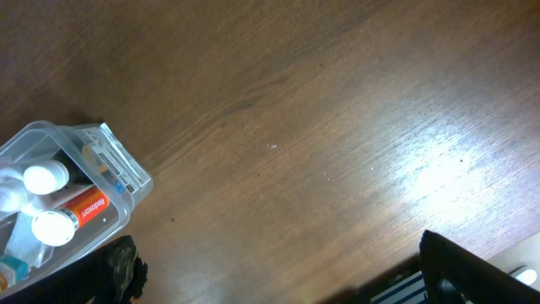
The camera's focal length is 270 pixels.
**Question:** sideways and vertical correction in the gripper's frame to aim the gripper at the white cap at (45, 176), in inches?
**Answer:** 8.2 inches to the left and 2.2 inches down.

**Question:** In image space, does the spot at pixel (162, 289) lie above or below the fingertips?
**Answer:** Below.

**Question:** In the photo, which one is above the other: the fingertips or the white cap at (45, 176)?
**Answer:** The white cap at (45, 176).

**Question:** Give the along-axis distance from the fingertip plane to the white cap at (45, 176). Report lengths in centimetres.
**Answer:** Approximately 14.6 centimetres.

